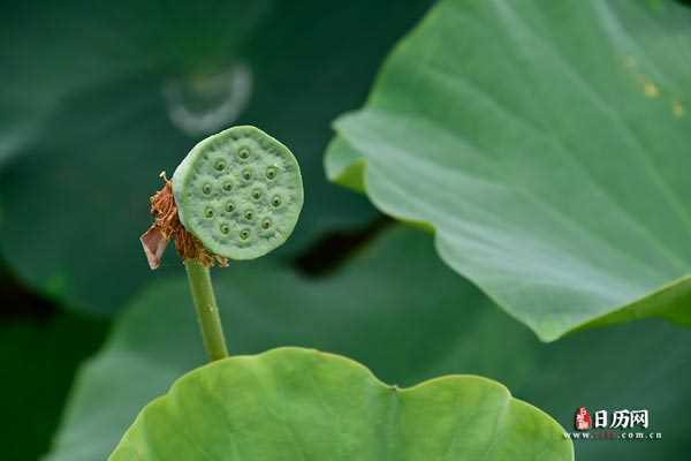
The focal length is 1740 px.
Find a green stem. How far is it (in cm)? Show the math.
Location: (206, 310)
Opposite edges: (194, 259), (219, 359)
Span in pixels = √((219 − 194)² + (359 − 259)²) = 103 px
Actual span ≈ 6.0 cm
Distance from the camera = focal length × actual span / span in pixels = 1740 × 6.0 / 103 = 101.4 cm
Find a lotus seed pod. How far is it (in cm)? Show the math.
Location: (238, 193)
Opposite edges: (220, 133), (258, 256)
Span in pixels = √((258 − 220)² + (256 − 133)²) = 129 px
Actual span ≈ 7.2 cm
Distance from the camera = focal length × actual span / span in pixels = 1740 × 7.2 / 129 = 97.1 cm
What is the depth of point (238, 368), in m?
1.066
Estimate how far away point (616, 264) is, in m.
1.460
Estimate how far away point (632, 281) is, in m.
1.445
